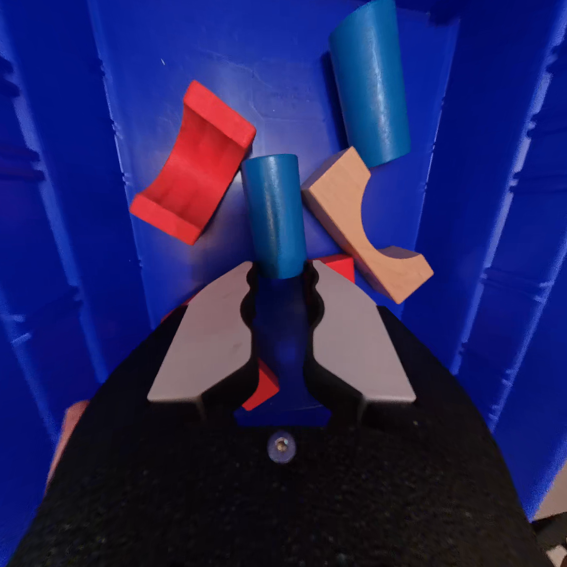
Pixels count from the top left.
[request] What's the depth of the small blue cylinder at (274, 214) in this frame, in mm? Leave out the unit.
[reply] 122
[request] Give me the range from the camera to the tan arch block at (346, 214). (Unit: mm) Leave out the unit.
[reply] 125
[request] Give the depth of the blue bin at (76, 214) relative to the camera. (Unit: mm) Leave out the unit.
[reply] 94
[request] how much deeper in the frame is the larger blue cylinder at (369, 89) than the spot at pixel (122, 464)
(Unit: mm) Leave out the unit.
[reply] 58
[request] The red arch block at (193, 162) or the spot at pixel (274, 375), farther from camera?
[reply] spot at pixel (274, 375)
[request] Give me the range from the camera to the spot at pixel (66, 426). (Unit: mm) Leave out the unit.
[reply] 85
[request] Quick one: the spot at pixel (93, 337) nearer the lens than the spot at pixel (470, 78)?
[reply] Yes
[request] How far is the spot at pixel (135, 117) from me, looking through this camera, in mm? Leave out the unit.
[reply] 118
